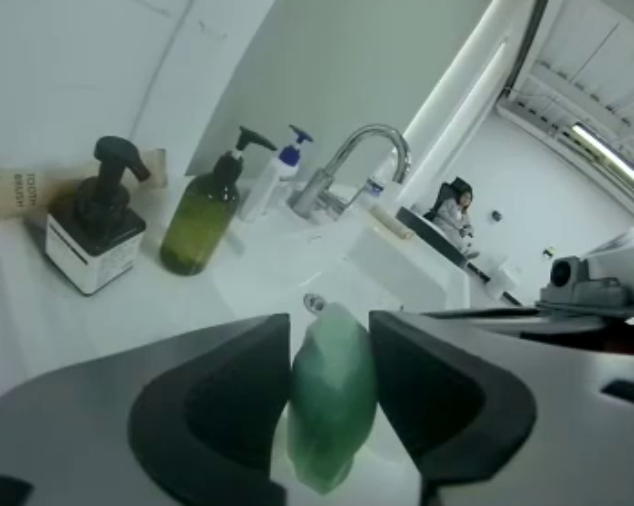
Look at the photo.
<question>Let me know the depth of the surface at column 267, row 19.
A. 30.1 centimetres B. 44.3 centimetres C. 65.3 centimetres</question>
<answer>A</answer>
<question>Distance between the surface at column 267, row 19 and the surface at column 273, row 305 please
A. 32.9 centimetres B. 48.5 centimetres C. 22.3 centimetres D. 15.2 centimetres</question>
<answer>B</answer>
<question>Quick one: depth of the surface at column 146, row 274?
A. 18.9 centimetres B. 27.8 centimetres C. 40.7 centimetres</question>
<answer>B</answer>
<question>Who is nearer to the camera, the surface at column 273, row 305 or the surface at column 173, row 309?
A. the surface at column 273, row 305 B. the surface at column 173, row 309</question>
<answer>B</answer>
<question>Range to the surface at column 395, row 365?
A. 9.3 centimetres B. 18.8 centimetres</question>
<answer>A</answer>
